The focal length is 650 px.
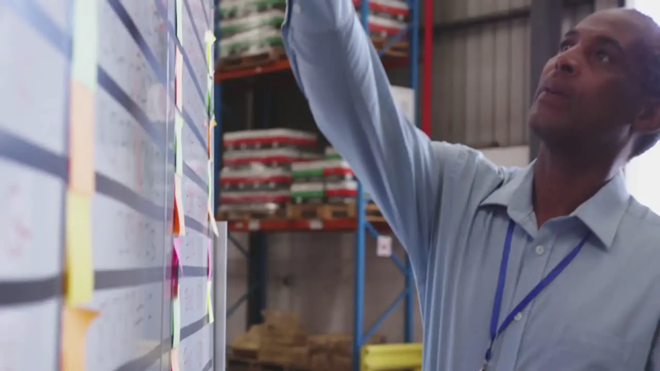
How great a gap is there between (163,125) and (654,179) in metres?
4.20

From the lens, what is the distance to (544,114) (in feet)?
5.24

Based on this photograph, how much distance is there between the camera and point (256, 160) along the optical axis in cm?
560

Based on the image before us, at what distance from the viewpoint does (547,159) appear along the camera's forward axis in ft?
5.52

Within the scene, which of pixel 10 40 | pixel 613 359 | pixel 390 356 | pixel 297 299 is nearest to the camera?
pixel 10 40

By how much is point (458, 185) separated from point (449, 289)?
28 cm

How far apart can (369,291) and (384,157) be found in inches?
187

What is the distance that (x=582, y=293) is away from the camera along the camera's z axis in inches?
58.4

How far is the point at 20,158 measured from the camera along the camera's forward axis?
1.73 feet

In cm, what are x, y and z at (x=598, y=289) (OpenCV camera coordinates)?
(61, 24, 147)

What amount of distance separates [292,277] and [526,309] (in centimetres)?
522

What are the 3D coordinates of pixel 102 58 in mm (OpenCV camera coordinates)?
(-265, -149, 763)

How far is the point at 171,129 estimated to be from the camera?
116 centimetres

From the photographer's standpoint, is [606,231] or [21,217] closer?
[21,217]

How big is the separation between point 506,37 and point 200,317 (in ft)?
15.6

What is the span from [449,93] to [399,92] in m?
0.85

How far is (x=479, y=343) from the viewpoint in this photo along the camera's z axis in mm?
1568

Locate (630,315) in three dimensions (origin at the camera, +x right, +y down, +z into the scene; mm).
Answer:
(662, 287, 1439)

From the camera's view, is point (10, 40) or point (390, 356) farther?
point (390, 356)

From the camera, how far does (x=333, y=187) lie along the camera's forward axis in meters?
5.14

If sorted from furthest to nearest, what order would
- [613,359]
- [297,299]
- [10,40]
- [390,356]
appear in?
[297,299] → [390,356] → [613,359] → [10,40]

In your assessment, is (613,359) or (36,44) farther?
(613,359)

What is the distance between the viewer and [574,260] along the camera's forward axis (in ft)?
5.10
